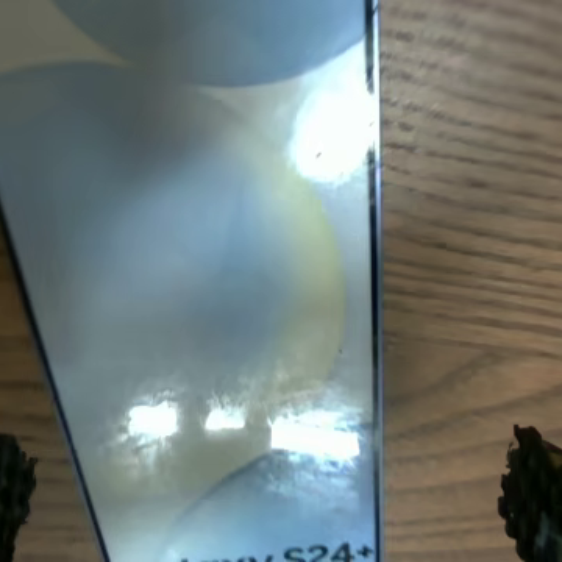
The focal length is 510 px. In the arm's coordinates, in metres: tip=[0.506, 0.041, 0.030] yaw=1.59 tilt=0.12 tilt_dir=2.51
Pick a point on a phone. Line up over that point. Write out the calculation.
Phone: at (175, 114)
Spot straight below the gripper: (261, 395)
Error right in the picture: about -0.016 m
Error up in the picture: about 0.060 m
Picture right, in the arm's axes = (cos(yaw), sin(yaw)) = (cos(1.59), sin(1.59)) = (-0.019, 1.000)
Picture up, in the arm's axes = (-sin(yaw), cos(yaw)) = (-1.000, -0.019)
Move = error right * picture right + error up * picture up = -0.016 * (-0.019, 1.000) + 0.060 * (-1.000, -0.019) = (-0.060, -0.017) m
Target = tip + move = (0.506, 0.041) + (-0.060, -0.017) = (0.446, 0.024) m
Distance to move = sqrt((-0.060)^2 + (-0.017)^2) = 0.062 m
Lined up to begin with (within 0.02 m)? 0.062 >= 0.02, so no
